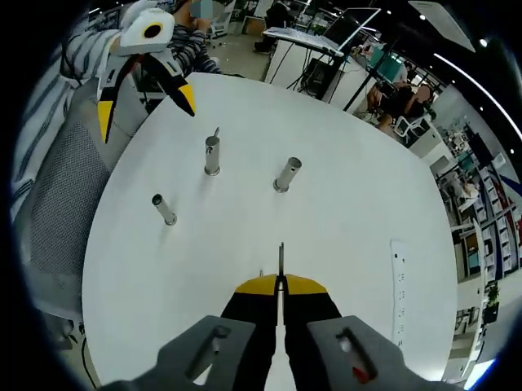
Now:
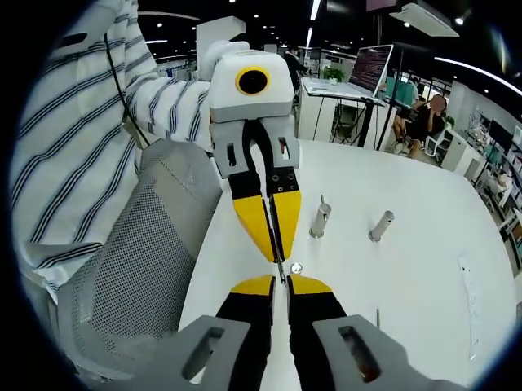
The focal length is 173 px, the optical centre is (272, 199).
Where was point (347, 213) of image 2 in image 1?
[257, 154]
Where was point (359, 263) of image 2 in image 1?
[250, 210]
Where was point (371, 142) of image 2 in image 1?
[339, 103]
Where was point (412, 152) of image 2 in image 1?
[380, 125]
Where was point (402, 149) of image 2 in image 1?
[371, 119]
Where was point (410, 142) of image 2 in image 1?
[382, 115]
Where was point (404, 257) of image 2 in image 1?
[315, 218]
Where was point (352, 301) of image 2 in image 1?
[231, 253]
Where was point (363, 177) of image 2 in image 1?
[295, 123]
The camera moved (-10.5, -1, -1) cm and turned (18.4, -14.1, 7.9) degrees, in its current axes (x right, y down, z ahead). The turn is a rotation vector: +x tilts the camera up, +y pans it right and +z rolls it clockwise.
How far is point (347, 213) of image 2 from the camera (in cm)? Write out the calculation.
Same point in image 1: (257, 154)
Lens distortion: too large to triangulate
Depth ≈ 32.3 cm
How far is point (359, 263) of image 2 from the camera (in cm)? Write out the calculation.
Same point in image 1: (250, 210)
Lens distortion: too large to triangulate
Depth ≈ 24.3 cm
